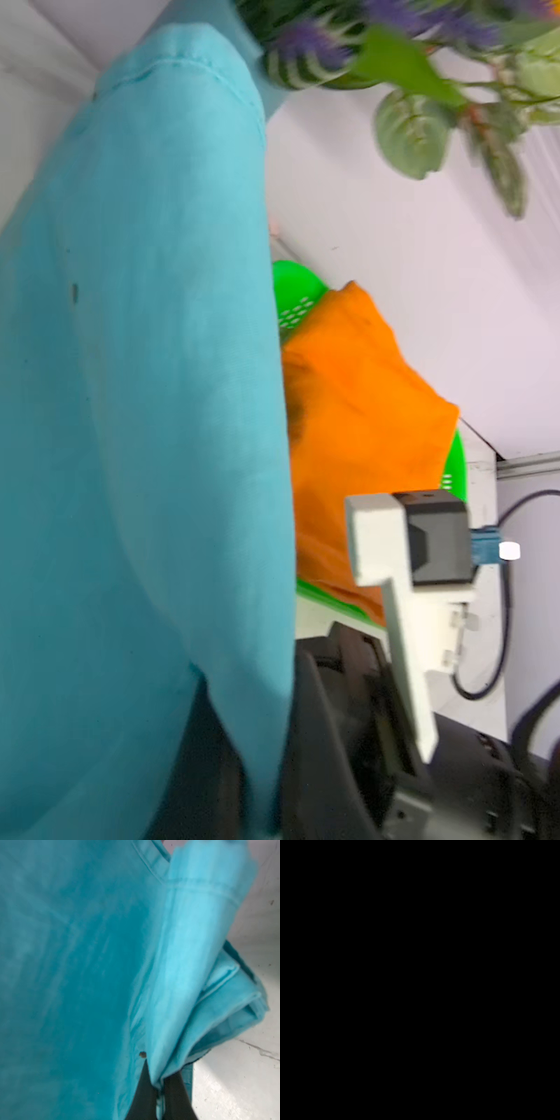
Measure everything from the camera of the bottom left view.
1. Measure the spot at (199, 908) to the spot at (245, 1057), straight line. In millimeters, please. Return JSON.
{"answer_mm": 204}
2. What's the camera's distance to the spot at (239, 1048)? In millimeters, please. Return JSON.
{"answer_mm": 187}
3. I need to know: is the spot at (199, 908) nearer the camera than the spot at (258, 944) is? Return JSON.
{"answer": true}
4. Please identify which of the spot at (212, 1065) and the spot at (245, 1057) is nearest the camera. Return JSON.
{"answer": "spot at (245, 1057)"}
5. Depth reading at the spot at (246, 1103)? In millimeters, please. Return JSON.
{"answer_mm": 174}
